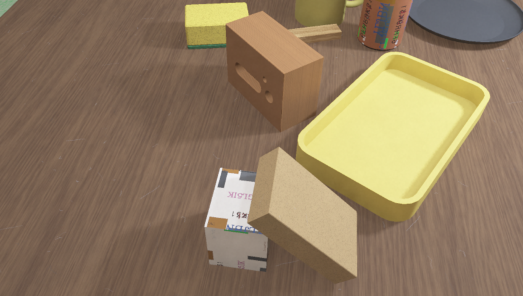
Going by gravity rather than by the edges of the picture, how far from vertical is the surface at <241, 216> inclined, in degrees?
90°
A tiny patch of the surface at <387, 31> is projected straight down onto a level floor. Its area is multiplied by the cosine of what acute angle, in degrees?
90°
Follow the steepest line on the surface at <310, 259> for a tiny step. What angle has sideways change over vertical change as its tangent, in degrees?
0°
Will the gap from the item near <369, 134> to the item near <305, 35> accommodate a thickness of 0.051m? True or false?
true
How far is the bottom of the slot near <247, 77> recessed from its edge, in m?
0.013m
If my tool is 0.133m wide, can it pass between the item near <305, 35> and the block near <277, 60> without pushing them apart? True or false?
false
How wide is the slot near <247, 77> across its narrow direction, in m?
0.018m
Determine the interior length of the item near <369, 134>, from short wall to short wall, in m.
0.224m
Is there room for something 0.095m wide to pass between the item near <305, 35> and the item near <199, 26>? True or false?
false
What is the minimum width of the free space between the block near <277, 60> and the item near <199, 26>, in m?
0.054m
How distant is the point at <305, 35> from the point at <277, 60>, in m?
0.190m
